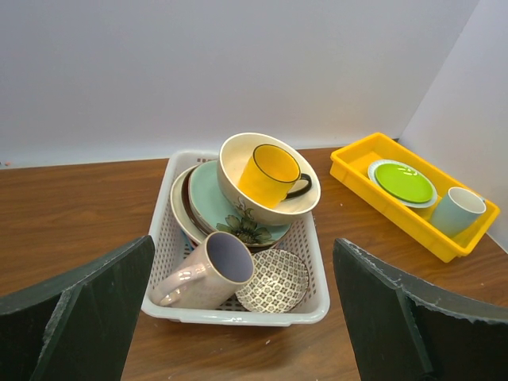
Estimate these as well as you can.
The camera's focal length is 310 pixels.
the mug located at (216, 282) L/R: Left
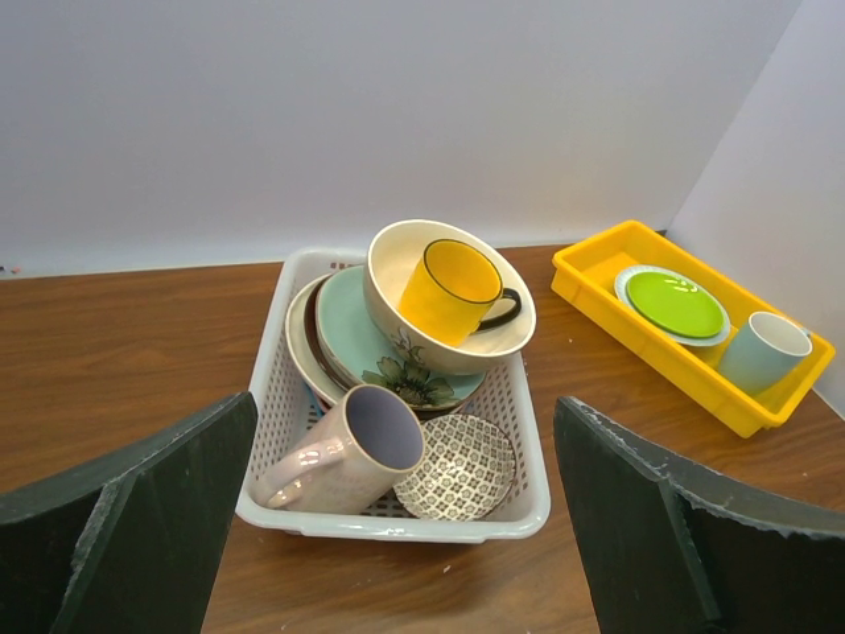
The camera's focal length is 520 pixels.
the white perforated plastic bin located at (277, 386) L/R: Left
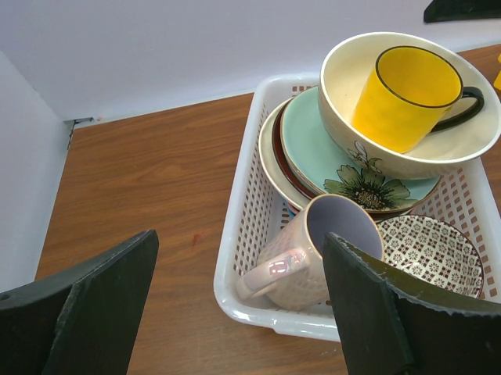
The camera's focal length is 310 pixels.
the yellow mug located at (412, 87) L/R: Right
